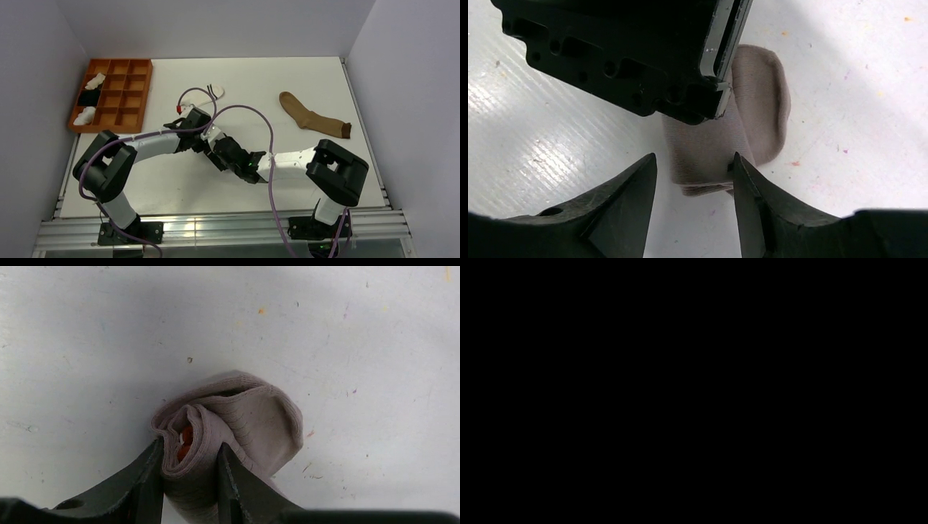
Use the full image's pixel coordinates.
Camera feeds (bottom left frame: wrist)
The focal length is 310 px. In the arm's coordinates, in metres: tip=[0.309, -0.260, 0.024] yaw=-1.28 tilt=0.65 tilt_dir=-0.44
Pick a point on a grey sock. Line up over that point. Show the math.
Grey sock: pixel (265, 422)
Where the gripper would land: (192, 448)
Offset right in the image ≈ 0.041 m
Offset up in the image ≈ 0.008 m
Image right, in the arm's axes = (cos(yaw), sin(yaw)) = (cos(-1.28), sin(-1.28)) = (0.287, -0.958)
Image up, in the arm's axes = (-sin(yaw), cos(yaw)) = (0.958, 0.287)
Move = offset right × image right + offset up × image up = 0.041 × (0.287, -0.958) + 0.008 × (0.958, 0.287) = (0.019, -0.037) m
Goal = tip + move = (0.309, -0.260) + (0.019, -0.037) = (0.328, -0.297) m
Length of the move = √(0.019² + (-0.037)²) = 0.042 m
Lined up to begin with (within 0.02 m)? 0.042 ≥ 0.02, so no
